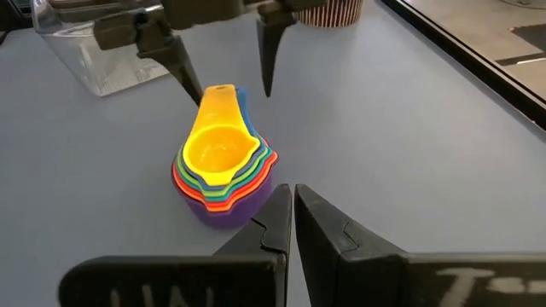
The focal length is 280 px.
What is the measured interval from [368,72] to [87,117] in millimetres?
370

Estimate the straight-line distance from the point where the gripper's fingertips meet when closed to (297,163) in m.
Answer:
0.175

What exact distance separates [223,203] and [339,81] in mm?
260

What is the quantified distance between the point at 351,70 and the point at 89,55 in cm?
33.3

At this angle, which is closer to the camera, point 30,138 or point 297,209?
point 297,209

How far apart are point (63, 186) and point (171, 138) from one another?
11.3cm

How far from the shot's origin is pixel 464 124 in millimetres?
308

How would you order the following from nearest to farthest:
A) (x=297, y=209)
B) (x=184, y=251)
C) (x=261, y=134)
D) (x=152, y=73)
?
1. (x=297, y=209)
2. (x=184, y=251)
3. (x=261, y=134)
4. (x=152, y=73)

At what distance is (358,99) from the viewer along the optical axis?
0.346 metres

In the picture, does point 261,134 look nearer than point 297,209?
No

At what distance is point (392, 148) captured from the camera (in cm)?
28.9

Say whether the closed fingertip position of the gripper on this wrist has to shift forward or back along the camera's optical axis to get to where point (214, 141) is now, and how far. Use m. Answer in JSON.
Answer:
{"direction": "forward", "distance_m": 0.101}

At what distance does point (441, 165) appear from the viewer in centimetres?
27.2

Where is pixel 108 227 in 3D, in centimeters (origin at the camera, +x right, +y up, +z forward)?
(-14.0, -6.3, 24.4)

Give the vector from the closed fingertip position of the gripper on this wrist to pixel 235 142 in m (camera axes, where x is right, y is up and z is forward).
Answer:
(-0.035, 0.028, 0.099)

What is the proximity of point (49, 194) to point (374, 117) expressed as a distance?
0.347m

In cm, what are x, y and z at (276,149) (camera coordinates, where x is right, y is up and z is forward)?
(0.8, 0.6, 29.6)

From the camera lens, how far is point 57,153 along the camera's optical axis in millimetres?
308

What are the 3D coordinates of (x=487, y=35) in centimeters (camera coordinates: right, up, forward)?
(155.1, 85.2, 198.2)

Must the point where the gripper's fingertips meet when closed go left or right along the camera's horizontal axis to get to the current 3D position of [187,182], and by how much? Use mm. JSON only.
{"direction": "left", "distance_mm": 66}

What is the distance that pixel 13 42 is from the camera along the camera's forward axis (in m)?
0.496

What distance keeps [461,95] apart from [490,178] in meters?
0.129

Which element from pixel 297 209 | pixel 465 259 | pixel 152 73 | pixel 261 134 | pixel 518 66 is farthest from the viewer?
pixel 518 66

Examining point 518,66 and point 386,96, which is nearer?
point 386,96

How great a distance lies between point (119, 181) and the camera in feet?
0.912

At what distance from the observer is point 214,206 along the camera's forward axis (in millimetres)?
186

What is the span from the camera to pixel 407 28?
1.530 ft
